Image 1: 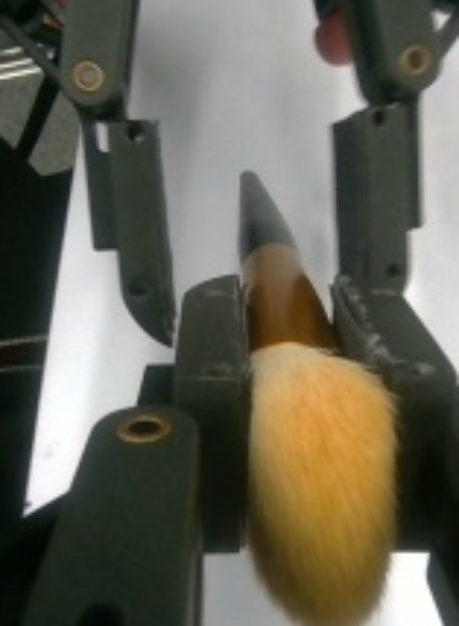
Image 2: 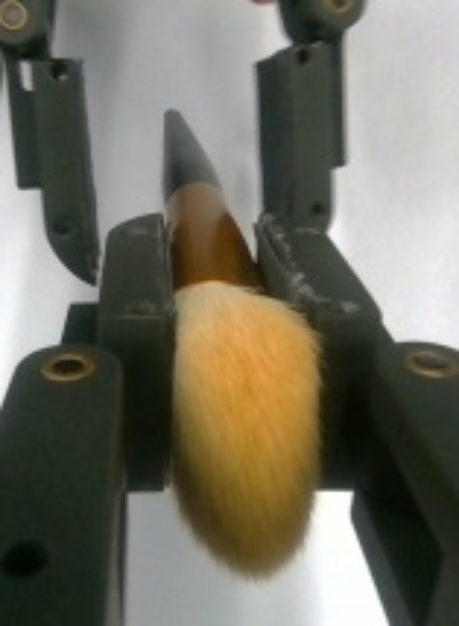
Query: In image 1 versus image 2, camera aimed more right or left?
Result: Left
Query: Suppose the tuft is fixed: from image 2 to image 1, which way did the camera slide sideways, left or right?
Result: Left
